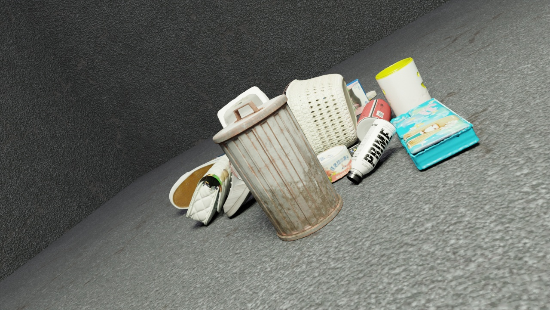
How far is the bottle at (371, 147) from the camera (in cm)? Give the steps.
Edge pixels: (387, 120), (352, 181)
Physical span ≈ 11.9 cm
Span in pixels = √((387 − 352)² + (181 − 120)²) = 70 px
Focal length ≈ 390 px
Depth = focal length × physical span / span in pixels = 390 × 11.9 / 70 = 66.3 cm
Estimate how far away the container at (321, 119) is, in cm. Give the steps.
Edge pixels: (297, 79), (316, 154)
Physical span ≈ 18.1 cm
Span in pixels = √((316 − 297)² + (154 − 79)²) = 77 px
Depth = focal length × physical span / span in pixels = 390 × 18.1 / 77 = 91.7 cm
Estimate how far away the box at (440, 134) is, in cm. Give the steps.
Edge pixels: (408, 154), (470, 123)
Physical span ≈ 11.6 cm
Span in pixels = √((470 − 408)² + (154 − 123)²) = 69 px
Depth = focal length × physical span / span in pixels = 390 × 11.6 / 69 = 65.6 cm
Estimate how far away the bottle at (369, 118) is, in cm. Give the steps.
Edge pixels: (356, 132), (390, 109)
Physical span ≈ 9.0 cm
Span in pixels = √((390 − 356)² + (132 − 109)²) = 41 px
Depth = focal length × physical span / span in pixels = 390 × 9.0 / 41 = 85.6 cm
